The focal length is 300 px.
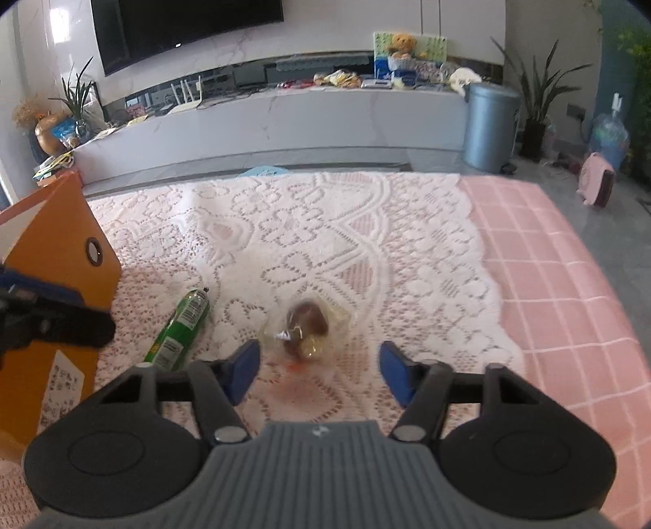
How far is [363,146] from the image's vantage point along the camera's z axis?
141.7cm

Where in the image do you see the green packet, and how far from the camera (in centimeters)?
(181, 330), 18.5 centimeters

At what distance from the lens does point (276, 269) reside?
24.6 centimetres

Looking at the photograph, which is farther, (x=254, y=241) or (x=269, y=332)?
(x=254, y=241)

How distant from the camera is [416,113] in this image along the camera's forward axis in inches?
49.22

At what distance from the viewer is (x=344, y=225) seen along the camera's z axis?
0.920 feet

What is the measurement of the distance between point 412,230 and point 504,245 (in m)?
0.089

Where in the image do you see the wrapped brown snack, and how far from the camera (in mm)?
(307, 328), 148 mm

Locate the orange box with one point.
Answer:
(53,252)

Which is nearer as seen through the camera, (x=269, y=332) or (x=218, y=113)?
(x=269, y=332)

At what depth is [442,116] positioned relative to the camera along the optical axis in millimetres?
1236

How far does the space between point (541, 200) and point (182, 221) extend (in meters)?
0.431

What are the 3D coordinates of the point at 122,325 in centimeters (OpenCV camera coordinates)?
(-16.8, 4.3, 21.4)

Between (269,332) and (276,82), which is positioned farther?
(276,82)

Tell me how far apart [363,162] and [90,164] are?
1.803 m

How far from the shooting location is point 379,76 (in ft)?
4.357

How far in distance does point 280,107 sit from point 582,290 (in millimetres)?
1448

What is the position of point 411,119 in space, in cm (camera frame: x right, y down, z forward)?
(42.3, -73.7, 128.0)

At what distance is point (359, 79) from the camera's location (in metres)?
1.306

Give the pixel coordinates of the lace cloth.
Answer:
(326, 228)

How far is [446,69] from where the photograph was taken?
3.907 feet
